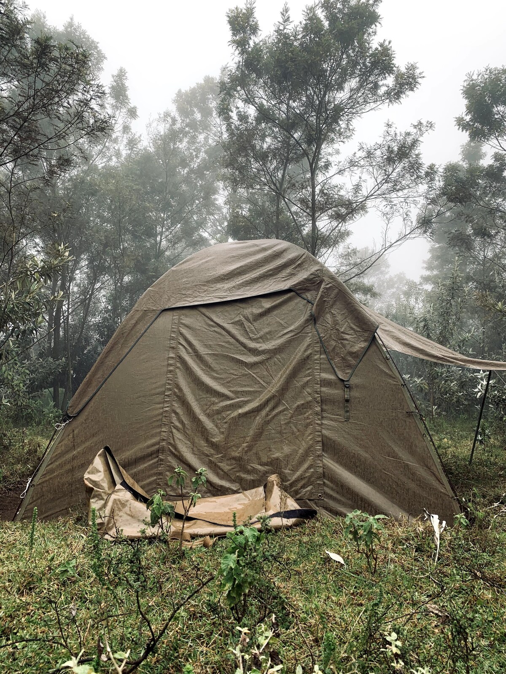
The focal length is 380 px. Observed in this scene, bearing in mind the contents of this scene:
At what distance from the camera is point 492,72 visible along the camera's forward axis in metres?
9.94

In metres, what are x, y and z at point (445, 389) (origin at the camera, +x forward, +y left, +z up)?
(8.57, -4.35, -1.18)

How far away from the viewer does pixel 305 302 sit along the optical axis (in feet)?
11.5

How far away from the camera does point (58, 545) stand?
2.11 meters

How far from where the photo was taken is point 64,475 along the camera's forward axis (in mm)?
3105

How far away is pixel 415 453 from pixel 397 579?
1.38 m

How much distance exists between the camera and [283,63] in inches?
343

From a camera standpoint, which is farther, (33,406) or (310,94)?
(310,94)

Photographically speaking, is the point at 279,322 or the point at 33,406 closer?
the point at 279,322

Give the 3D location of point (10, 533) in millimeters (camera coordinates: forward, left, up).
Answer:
(2305, 1472, -1196)

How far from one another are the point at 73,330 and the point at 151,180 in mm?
7523

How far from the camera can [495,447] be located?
566 cm

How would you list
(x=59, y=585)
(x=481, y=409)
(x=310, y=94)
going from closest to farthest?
1. (x=59, y=585)
2. (x=481, y=409)
3. (x=310, y=94)

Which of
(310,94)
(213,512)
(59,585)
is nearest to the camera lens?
(59,585)

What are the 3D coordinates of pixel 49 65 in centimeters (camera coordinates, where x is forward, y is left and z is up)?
(462, 248, 331)

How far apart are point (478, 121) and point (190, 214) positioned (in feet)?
36.8

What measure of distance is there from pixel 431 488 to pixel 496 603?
1.37 meters

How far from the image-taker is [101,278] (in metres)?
13.3

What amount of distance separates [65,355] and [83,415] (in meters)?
8.91

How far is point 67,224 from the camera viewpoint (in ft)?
37.6

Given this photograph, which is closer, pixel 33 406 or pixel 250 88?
pixel 33 406

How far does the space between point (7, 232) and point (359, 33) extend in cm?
845

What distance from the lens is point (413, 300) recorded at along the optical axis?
24422 mm
